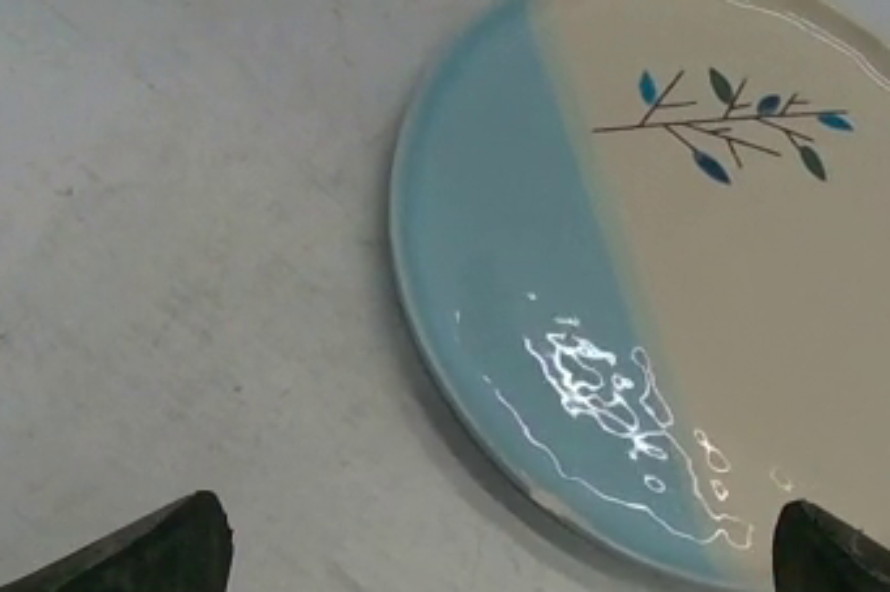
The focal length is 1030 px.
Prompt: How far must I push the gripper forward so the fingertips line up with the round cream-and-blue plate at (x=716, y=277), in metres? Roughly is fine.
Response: Approx. 0.14 metres

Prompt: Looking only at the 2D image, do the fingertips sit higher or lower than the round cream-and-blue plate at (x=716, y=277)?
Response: Lower

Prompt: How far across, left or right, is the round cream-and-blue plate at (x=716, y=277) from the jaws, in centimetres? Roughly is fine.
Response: Right 6 centimetres

